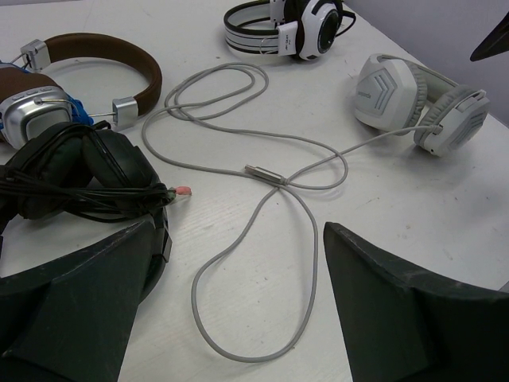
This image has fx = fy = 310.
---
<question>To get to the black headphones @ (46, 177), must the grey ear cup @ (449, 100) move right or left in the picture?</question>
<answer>Left.</answer>
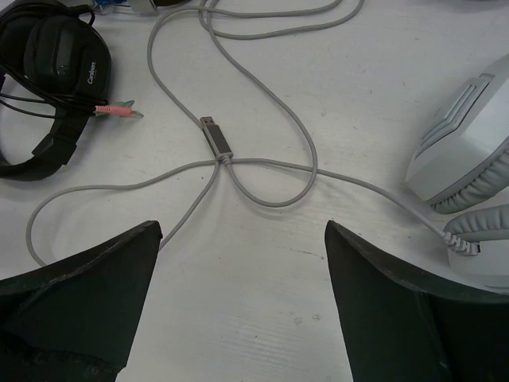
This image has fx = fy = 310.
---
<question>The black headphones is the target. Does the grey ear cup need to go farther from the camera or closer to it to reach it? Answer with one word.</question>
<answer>Farther.</answer>
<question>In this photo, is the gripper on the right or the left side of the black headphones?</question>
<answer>Right.</answer>
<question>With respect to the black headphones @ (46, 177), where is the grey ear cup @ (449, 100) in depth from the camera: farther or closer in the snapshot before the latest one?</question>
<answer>Farther.</answer>
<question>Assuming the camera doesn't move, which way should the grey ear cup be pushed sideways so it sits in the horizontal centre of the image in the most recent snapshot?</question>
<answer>Left.</answer>
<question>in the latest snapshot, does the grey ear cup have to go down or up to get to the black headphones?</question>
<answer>Up.</answer>
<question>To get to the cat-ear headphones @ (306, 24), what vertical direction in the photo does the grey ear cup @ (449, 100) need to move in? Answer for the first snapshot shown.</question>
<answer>Up.</answer>
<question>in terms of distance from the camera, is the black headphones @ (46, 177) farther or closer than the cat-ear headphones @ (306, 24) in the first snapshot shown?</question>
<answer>Closer.</answer>
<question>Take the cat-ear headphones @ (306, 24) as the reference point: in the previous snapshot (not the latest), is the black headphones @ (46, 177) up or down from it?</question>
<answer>Down.</answer>
